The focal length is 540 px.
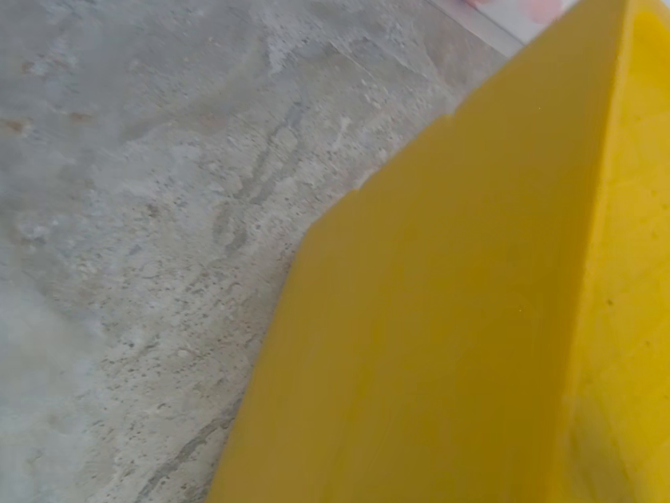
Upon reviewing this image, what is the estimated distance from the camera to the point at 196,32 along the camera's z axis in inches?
12.61

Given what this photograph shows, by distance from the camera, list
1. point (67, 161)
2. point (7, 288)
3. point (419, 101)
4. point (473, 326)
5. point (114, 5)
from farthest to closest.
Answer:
point (419, 101) → point (114, 5) → point (67, 161) → point (7, 288) → point (473, 326)

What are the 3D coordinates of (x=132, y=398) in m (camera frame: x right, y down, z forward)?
(-0.090, 0.065, 0.267)

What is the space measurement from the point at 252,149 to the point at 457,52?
175 mm

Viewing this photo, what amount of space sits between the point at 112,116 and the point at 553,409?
26.9cm

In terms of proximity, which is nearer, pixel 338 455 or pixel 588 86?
pixel 588 86

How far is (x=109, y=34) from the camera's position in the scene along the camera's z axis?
0.995ft

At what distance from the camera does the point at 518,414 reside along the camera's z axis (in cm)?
8.6

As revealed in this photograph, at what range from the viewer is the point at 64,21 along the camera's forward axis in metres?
0.30

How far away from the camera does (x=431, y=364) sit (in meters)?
0.12

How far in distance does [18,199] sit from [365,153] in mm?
175

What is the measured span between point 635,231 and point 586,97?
0.097 ft

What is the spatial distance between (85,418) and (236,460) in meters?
0.07

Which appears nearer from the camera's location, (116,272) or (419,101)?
(116,272)

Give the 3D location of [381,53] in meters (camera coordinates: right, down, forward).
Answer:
(0.034, -0.122, 0.365)

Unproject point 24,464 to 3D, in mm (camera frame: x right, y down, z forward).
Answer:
(-125, 84, 248)

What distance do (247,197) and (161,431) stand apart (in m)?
0.12

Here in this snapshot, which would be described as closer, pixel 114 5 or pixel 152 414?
pixel 152 414

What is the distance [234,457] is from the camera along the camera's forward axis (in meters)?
0.24

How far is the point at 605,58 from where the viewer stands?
110 mm

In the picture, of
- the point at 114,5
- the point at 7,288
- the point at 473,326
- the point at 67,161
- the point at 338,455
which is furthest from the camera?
the point at 114,5

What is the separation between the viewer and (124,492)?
0.26 meters

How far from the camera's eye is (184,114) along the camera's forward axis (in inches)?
12.10
